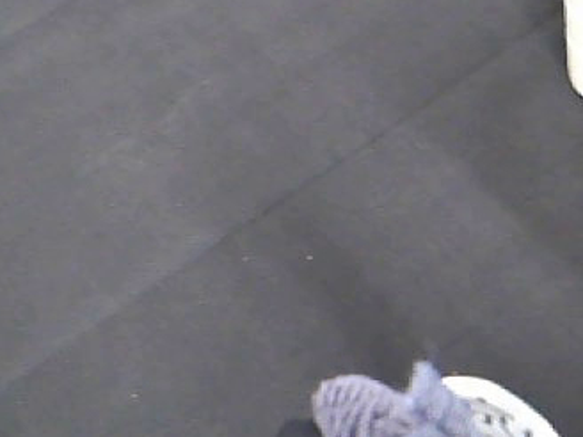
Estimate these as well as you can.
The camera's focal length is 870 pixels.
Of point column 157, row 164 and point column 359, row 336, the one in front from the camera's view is point column 359, row 336.
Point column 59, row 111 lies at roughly 67.5 centimetres from the camera.
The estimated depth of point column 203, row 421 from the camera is 50.3 centimetres.
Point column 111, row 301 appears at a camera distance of 56.6 centimetres.
